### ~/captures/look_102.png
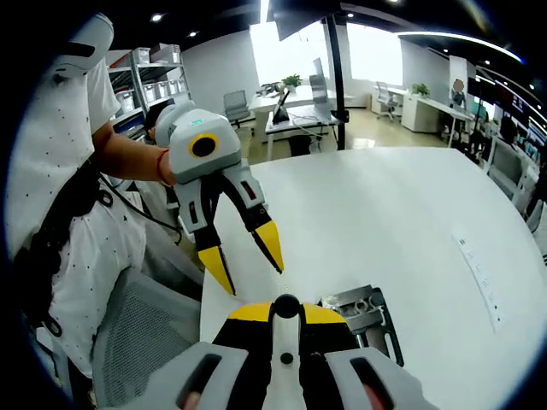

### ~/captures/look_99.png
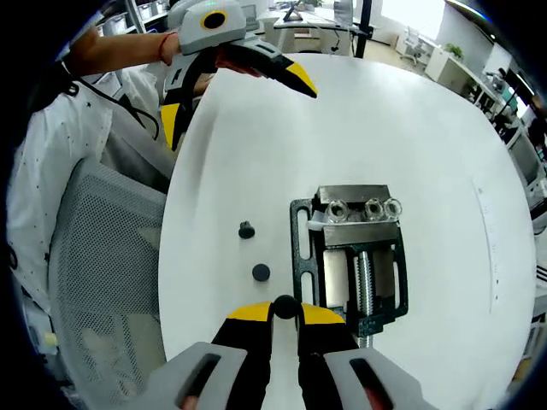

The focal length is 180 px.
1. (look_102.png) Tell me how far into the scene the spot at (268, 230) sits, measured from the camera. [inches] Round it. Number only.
7
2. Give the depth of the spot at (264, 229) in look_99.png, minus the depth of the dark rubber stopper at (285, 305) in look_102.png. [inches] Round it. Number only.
4
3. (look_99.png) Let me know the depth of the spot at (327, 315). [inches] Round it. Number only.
3
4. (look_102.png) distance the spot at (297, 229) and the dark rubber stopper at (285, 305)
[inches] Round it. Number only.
11
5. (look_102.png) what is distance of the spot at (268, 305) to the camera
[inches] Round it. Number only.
4
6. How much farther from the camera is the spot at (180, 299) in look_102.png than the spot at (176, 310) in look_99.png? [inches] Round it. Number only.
3
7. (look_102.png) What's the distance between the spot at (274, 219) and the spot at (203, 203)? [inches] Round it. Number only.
10
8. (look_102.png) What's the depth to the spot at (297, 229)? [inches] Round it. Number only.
15
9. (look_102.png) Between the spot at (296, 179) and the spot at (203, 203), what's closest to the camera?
spot at (203, 203)
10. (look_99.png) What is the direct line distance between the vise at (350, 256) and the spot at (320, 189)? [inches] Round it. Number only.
3
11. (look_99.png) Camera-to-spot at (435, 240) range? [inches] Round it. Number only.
7
